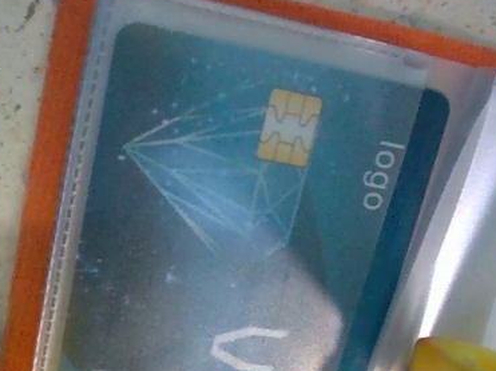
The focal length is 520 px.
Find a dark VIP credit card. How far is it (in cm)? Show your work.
Location: (252, 211)
Edge pixels: (77, 255), (385, 311)
Span in pixels = √((385 − 77)² + (311 − 255)²) = 313 px
Real span ≈ 5.2 cm
Distance = focal length × real span ÷ span in pixels = 520 × 5.2 ÷ 313 = 8.6 cm
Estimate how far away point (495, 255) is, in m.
0.087
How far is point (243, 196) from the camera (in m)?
0.081
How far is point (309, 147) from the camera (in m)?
0.080
